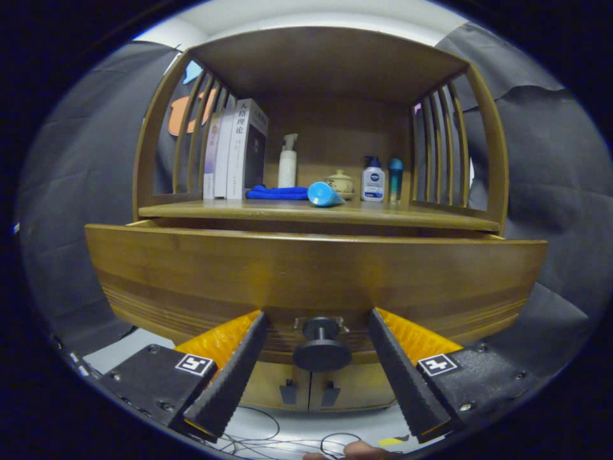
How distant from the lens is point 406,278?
13.9 cm

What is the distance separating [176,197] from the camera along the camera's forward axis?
0.317 meters

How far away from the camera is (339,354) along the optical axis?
0.331 ft

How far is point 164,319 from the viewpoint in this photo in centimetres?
16.1

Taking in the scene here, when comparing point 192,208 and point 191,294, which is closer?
point 191,294

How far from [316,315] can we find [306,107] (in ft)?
1.956

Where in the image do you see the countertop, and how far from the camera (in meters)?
[316, 211], 0.215 meters

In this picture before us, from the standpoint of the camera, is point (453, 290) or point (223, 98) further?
point (223, 98)

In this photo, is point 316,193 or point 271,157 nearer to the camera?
point 316,193

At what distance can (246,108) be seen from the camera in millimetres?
361

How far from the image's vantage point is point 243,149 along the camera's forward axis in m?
0.383

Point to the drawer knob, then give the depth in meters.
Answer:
(321, 347), 0.101 meters

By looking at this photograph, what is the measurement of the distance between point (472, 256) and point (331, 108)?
22.27 inches

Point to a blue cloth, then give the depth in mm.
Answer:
[278, 192], 415 mm

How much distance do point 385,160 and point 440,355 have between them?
55.8 cm

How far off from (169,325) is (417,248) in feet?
0.839

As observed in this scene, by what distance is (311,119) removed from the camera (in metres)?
0.503

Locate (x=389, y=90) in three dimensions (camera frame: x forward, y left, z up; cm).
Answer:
(39.8, -21.8, 44.5)

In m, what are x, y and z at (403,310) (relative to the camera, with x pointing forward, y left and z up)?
(0.146, -0.080, -0.077)

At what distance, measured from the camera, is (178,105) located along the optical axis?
0.526 m
